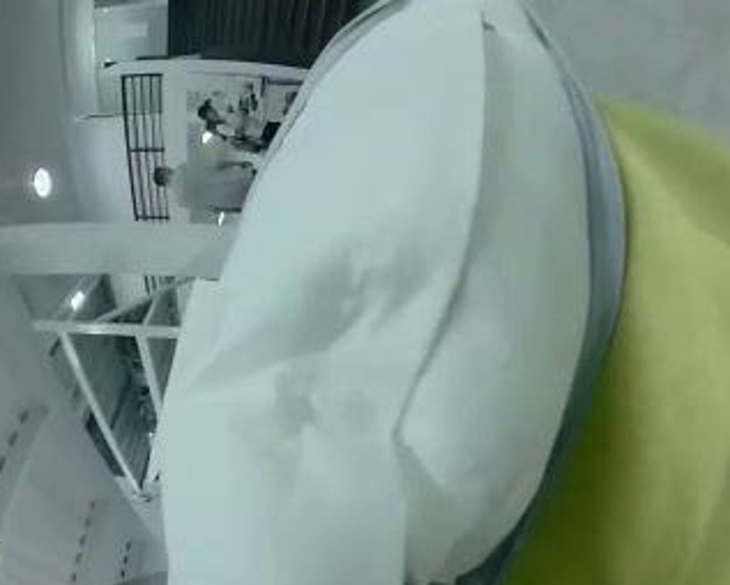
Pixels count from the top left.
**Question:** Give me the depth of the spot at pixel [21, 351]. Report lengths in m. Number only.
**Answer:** 1.77

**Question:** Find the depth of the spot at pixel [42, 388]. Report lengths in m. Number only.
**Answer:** 1.96

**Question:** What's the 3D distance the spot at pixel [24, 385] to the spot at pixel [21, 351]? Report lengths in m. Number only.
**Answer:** 0.32

